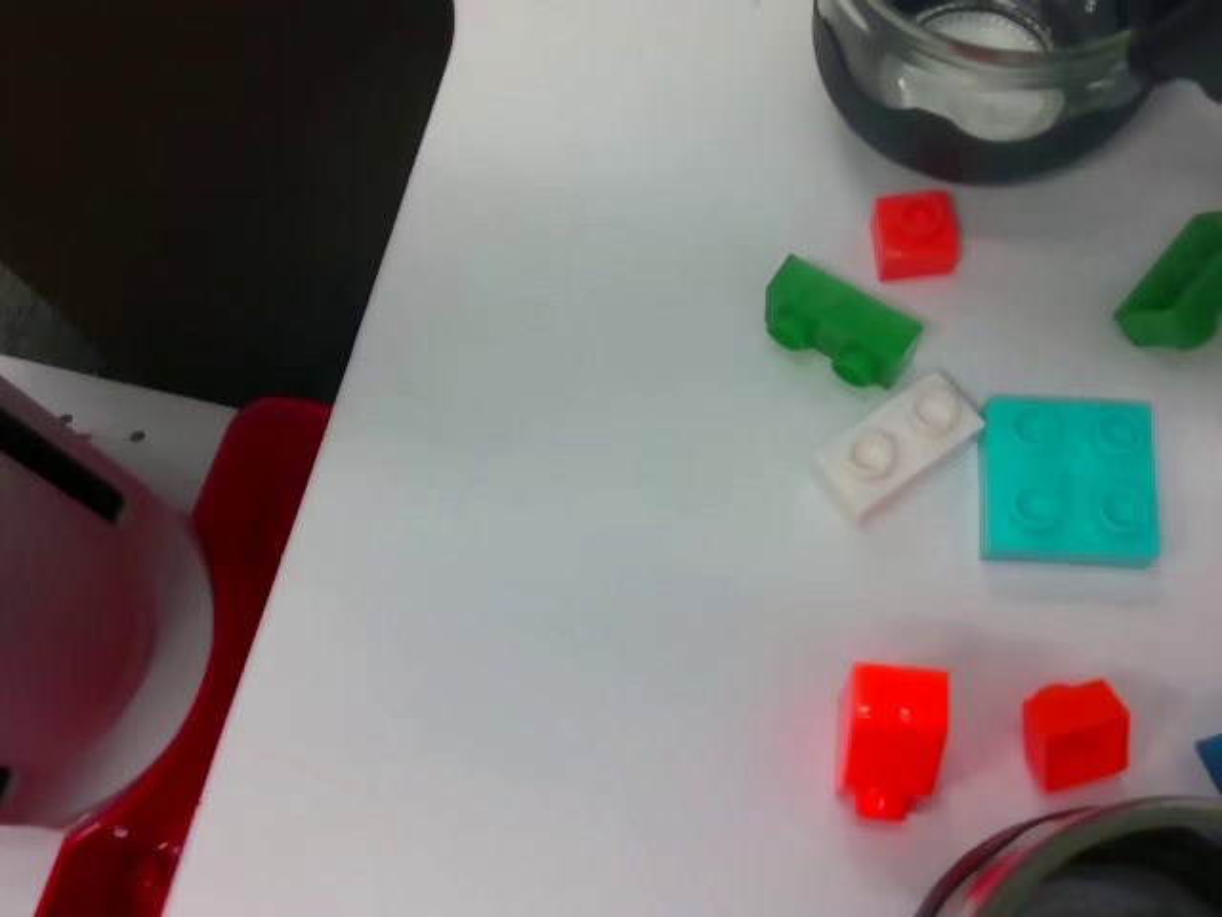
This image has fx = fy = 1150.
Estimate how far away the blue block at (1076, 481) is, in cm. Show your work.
Real size ≈ 3.3 cm
Endpoints: (979, 479), (1155, 484)
Size in pixels = √((1155 - 979)² + (484 - 479)²) = 176 px
Distance = focal length · real size / size in pixels = 1150 · 3.3 / 176 = 21.6 cm
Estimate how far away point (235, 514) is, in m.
0.731
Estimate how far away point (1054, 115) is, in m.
0.235
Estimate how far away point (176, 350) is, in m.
0.879
